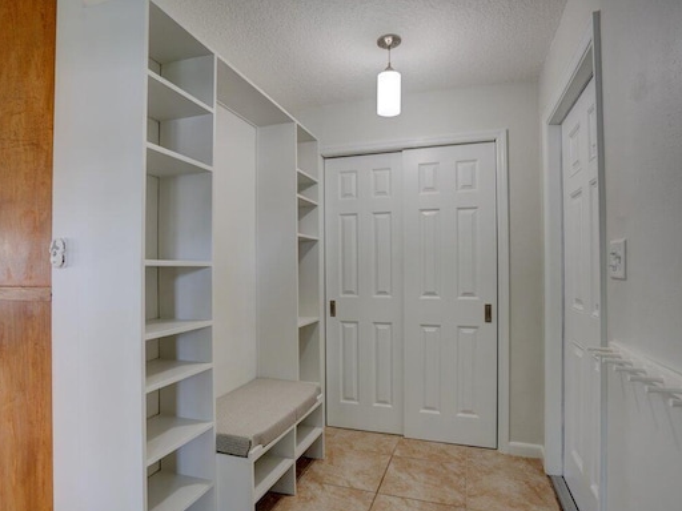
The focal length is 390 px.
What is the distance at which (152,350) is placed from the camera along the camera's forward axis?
173 cm

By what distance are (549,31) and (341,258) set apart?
6.16 feet

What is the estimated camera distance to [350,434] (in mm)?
2852

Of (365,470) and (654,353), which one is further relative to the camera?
(365,470)

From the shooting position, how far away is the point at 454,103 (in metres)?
2.70

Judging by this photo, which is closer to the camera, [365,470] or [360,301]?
[365,470]

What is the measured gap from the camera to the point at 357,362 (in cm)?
294

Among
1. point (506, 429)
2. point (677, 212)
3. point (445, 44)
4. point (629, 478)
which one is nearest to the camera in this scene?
point (677, 212)

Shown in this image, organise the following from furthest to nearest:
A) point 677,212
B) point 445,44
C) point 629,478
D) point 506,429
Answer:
1. point 506,429
2. point 445,44
3. point 629,478
4. point 677,212

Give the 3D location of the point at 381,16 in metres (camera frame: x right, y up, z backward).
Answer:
(0.20, 1.17, -1.91)

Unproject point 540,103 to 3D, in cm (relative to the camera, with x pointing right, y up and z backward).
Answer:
(128, 98, -248)

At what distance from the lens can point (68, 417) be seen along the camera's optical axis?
1403mm

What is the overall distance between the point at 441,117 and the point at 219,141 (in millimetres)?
1532

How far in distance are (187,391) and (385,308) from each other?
5.18ft

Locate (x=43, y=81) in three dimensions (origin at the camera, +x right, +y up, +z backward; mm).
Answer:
(-1175, 686, -1545)

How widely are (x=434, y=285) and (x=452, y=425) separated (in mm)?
983

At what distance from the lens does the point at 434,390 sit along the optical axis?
2729 mm

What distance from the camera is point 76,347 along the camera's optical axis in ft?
4.57

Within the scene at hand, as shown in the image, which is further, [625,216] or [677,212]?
[625,216]

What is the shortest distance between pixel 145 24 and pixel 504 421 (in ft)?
9.34

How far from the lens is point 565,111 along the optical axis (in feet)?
6.87

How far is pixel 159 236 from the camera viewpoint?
1.78 meters

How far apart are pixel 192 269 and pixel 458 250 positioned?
5.81 ft
